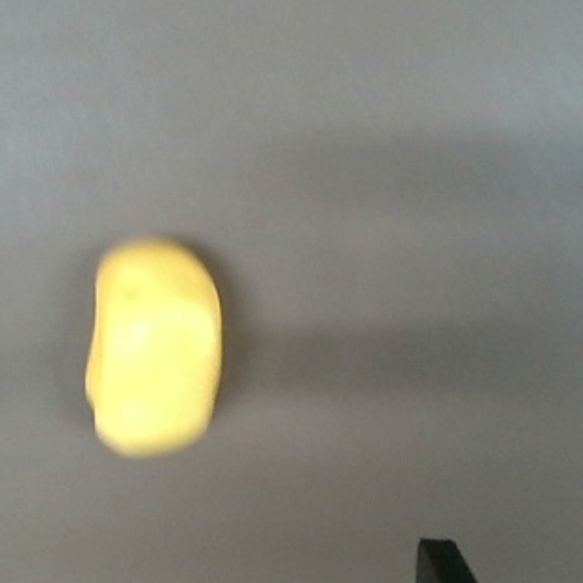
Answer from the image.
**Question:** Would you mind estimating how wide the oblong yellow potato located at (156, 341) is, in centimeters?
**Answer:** Somewhere near 5.2 cm.

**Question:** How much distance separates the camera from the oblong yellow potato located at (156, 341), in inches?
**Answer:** Its depth is about 11.4 in.

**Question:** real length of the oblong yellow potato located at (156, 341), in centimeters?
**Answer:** Best guess, 9.0 cm.

